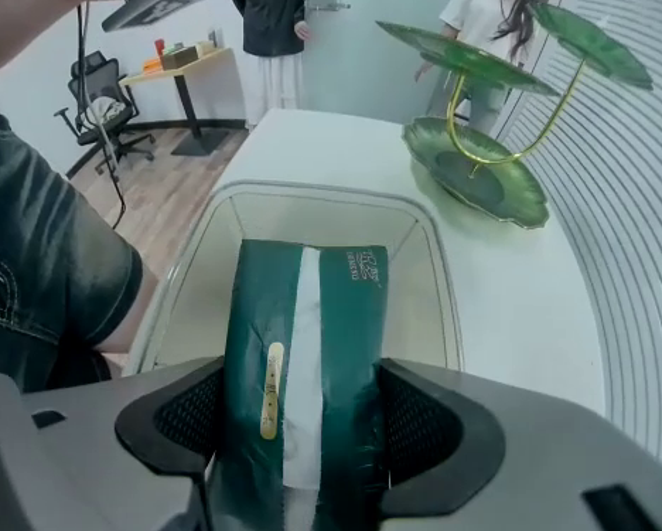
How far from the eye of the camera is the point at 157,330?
0.540 ft

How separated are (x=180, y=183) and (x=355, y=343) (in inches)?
67.51

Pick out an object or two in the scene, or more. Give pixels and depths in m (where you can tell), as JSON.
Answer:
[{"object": "clear rectangular container", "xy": [183, 271]}, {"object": "dark green packet", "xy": [337, 313], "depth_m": 0.098}, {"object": "green leaf-shaped dish", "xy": [478, 166]}]

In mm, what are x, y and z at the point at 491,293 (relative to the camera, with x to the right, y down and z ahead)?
(192, 36, 228)

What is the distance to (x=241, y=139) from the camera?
1579 millimetres

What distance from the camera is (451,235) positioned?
26.1cm

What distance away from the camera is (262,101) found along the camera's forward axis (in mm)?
1173

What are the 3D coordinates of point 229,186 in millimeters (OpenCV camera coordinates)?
(-137, -108, 259)

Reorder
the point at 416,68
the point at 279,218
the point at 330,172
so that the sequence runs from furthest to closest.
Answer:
the point at 416,68 → the point at 330,172 → the point at 279,218

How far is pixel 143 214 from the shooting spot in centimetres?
109.4

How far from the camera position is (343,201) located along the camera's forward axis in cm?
26.5

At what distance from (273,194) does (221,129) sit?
203.0 cm

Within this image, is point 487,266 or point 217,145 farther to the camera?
point 217,145

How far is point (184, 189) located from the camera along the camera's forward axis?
4.051 feet

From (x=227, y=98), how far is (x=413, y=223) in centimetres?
204.0

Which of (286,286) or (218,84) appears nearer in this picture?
(286,286)

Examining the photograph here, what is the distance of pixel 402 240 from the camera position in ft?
0.81

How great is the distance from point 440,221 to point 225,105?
2085 mm
